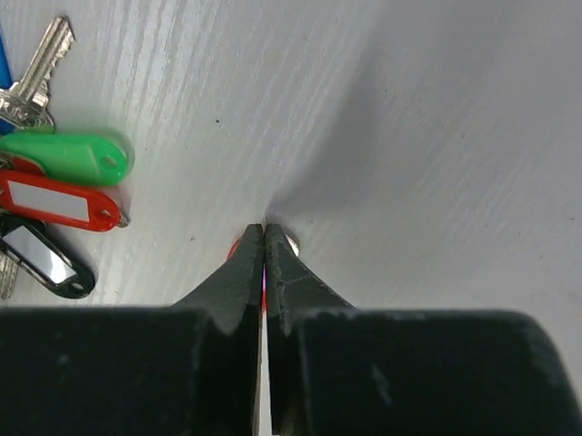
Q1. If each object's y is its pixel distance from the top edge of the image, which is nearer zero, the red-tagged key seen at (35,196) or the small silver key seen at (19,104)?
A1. The small silver key

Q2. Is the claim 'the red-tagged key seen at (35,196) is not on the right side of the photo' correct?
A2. Yes

